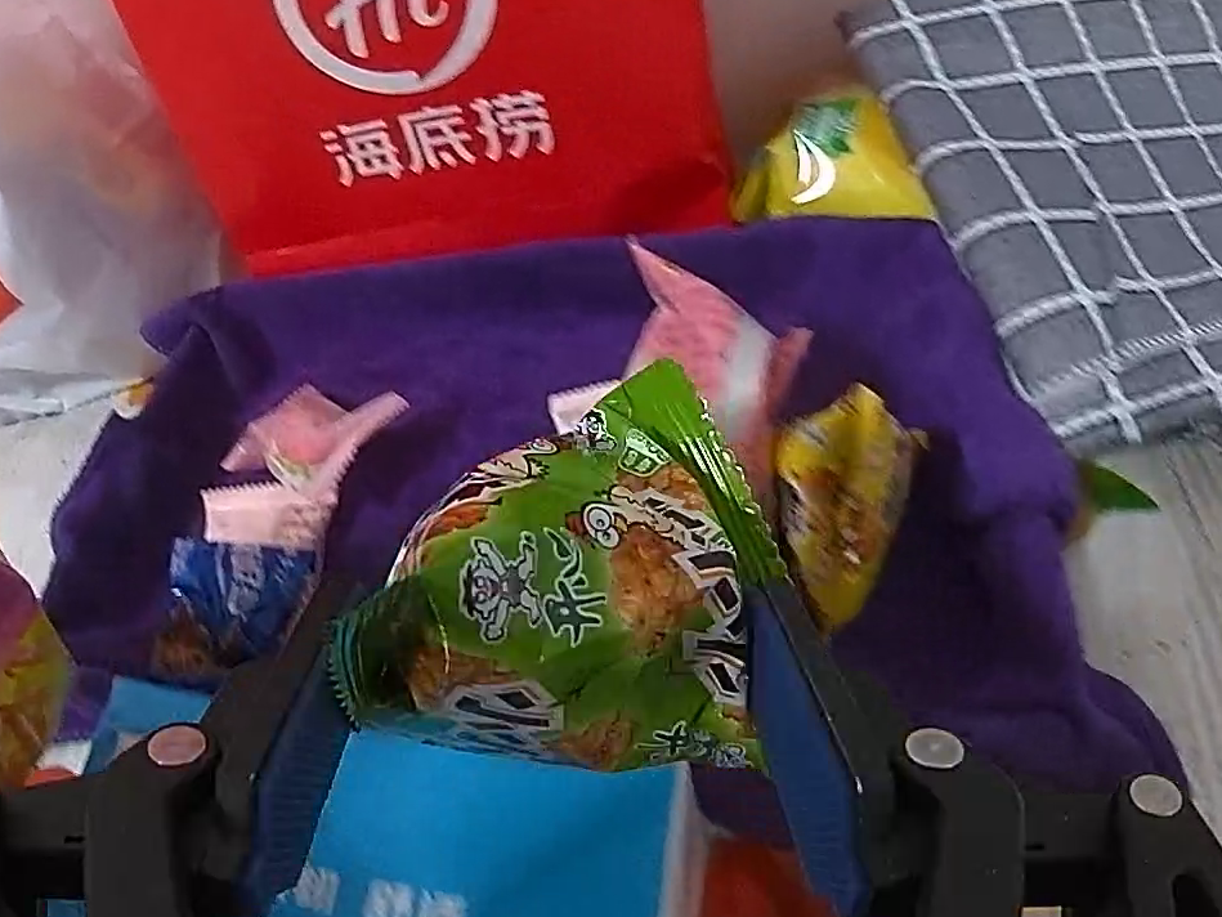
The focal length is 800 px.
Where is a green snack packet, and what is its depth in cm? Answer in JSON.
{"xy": [556, 616], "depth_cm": 10.7}
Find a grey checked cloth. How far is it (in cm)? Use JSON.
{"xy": [1180, 186], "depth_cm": 25.5}
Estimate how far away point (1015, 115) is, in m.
0.283
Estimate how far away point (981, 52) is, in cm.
29.4
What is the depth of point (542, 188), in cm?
31.1
